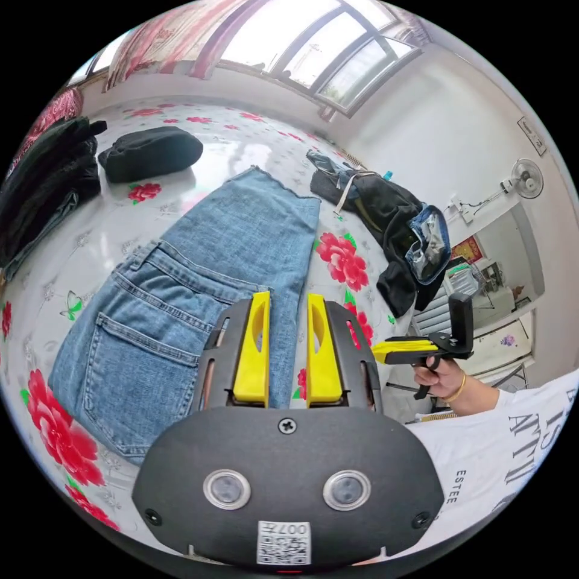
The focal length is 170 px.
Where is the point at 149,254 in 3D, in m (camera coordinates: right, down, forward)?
(-0.232, -0.065, 0.216)

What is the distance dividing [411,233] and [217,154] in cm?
89.3

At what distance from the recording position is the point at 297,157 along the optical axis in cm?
81.8

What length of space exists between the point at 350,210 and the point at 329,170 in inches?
14.86

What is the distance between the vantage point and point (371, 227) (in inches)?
28.30

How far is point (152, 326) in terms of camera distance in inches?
7.12

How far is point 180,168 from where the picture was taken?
0.350 meters

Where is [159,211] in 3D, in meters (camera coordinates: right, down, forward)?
(-0.283, -0.177, 0.273)

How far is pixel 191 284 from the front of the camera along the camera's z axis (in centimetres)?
24.2

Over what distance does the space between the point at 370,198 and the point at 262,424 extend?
913 mm

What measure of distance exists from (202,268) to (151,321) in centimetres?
12.1

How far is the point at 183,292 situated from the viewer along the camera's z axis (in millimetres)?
230

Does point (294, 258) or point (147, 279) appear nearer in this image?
point (147, 279)

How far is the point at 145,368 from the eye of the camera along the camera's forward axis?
0.160 metres

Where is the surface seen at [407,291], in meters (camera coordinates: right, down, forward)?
(0.467, -0.014, 0.589)

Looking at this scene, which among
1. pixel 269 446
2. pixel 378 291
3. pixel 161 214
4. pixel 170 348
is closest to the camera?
pixel 269 446

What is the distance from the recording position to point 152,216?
26.2 centimetres

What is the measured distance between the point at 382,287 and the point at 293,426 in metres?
0.581

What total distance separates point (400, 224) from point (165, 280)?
86.2cm

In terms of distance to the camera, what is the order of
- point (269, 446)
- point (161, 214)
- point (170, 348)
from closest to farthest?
point (269, 446)
point (170, 348)
point (161, 214)

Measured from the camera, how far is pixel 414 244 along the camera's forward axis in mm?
628

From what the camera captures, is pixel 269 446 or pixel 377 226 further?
pixel 377 226

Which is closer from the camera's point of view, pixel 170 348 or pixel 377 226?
pixel 170 348
